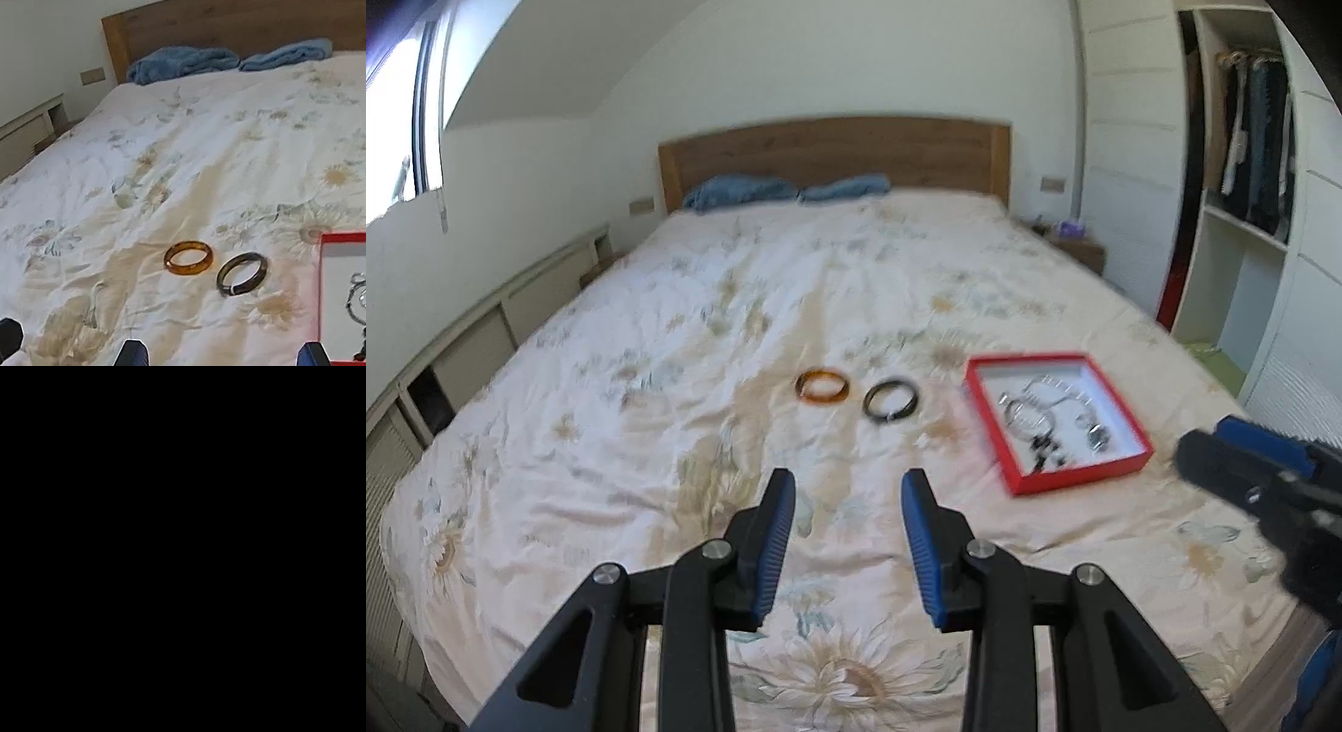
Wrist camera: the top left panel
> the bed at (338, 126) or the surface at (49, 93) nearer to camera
the bed at (338, 126)
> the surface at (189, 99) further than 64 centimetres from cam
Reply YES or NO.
YES
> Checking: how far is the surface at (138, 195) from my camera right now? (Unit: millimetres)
I'd estimate 819 millimetres.
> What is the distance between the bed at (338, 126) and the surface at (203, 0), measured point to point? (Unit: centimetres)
That's roughly 124.6 centimetres.
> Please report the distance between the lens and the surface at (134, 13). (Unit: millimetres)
Approximately 1981 millimetres.
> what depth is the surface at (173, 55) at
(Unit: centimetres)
It's 173.0 centimetres away.
